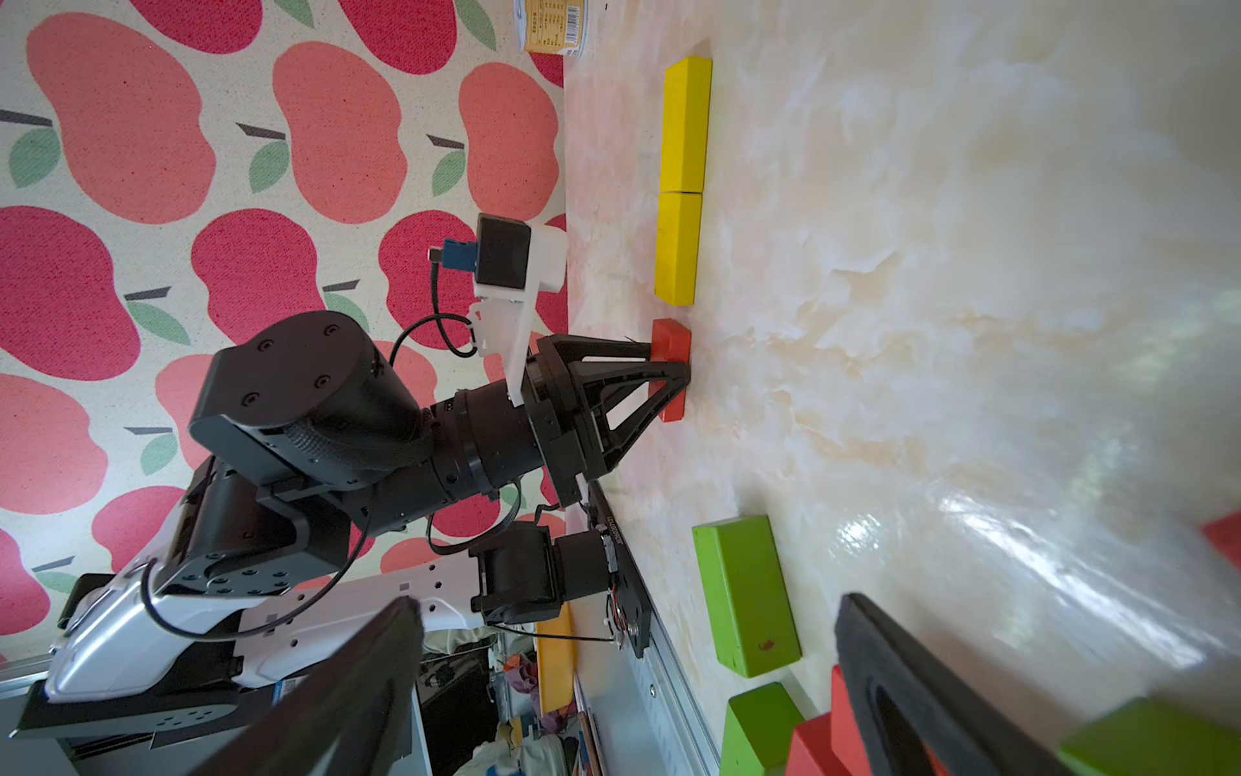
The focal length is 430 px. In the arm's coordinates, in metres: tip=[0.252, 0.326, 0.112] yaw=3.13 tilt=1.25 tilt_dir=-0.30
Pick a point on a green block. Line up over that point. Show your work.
Green block: at (739, 561)
Where the gripper would land: (957, 538)
Gap right in the picture: about -0.077 m
Gap up in the picture: about -0.051 m
Picture right, in the arm's axes = (cos(yaw), sin(yaw)) = (cos(3.13), sin(3.13)) = (-1.000, 0.012)
Picture up, in the arm's axes = (-sin(yaw), cos(yaw)) = (-0.012, -1.000)
Move = gap right * picture right + gap up * picture up = -0.077 * (-1.000, 0.012) + (-0.051) * (-0.012, -1.000) = (0.078, 0.050) m
Goal = tip + move = (0.252, 0.326) + (0.078, 0.050) = (0.330, 0.376) m
Length of the move = sqrt(0.078^2 + 0.050^2) = 0.093 m
Already lined up (within 0.02 m)? 0.093 >= 0.02, so no
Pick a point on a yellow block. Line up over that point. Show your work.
Yellow block: at (687, 82)
Where the gripper would land: (957, 538)
Gap right in the picture: about -0.145 m
Gap up in the picture: about 0.163 m
Picture right, in the arm's axes = (cos(yaw), sin(yaw)) = (cos(3.13), sin(3.13)) = (-1.000, 0.012)
Picture up, in the arm's axes = (-sin(yaw), cos(yaw)) = (-0.012, -1.000)
Move = gap right * picture right + gap up * picture up = -0.145 * (-1.000, 0.012) + 0.163 * (-0.012, -1.000) = (0.143, -0.165) m
Goal = tip + move = (0.252, 0.326) + (0.143, -0.165) = (0.395, 0.161) m
Length of the move = sqrt(0.143^2 + (-0.165)^2) = 0.218 m
Already lined up (within 0.02 m)? 0.218 >= 0.02, so no
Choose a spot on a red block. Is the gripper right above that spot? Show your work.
Red block: at (669, 335)
Where the gripper would land: (957, 538)
Gap right in the picture: about -0.169 m
Gap up in the picture: about 0.039 m
Picture right, in the arm's axes = (cos(yaw), sin(yaw)) = (cos(3.13), sin(3.13)) = (-1.000, 0.012)
Picture up, in the arm's axes = (-sin(yaw), cos(yaw)) = (-0.012, -1.000)
Move = gap right * picture right + gap up * picture up = -0.169 * (-1.000, 0.012) + 0.039 * (-0.012, -1.000) = (0.169, -0.041) m
Goal = tip + move = (0.252, 0.326) + (0.169, -0.041) = (0.421, 0.285) m
Length of the move = sqrt(0.169^2 + (-0.041)^2) = 0.174 m
Lined up (within 0.02 m)? 0.174 >= 0.02, so no
